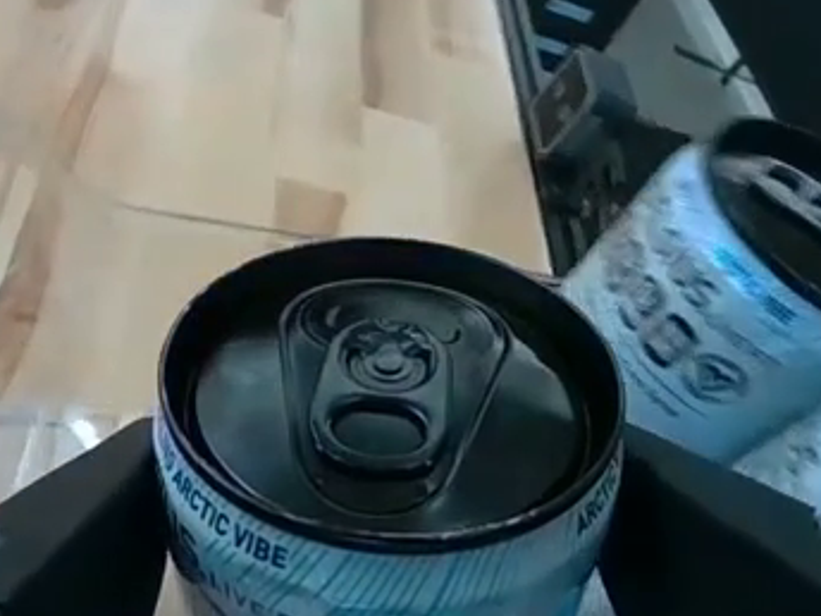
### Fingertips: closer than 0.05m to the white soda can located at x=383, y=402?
yes

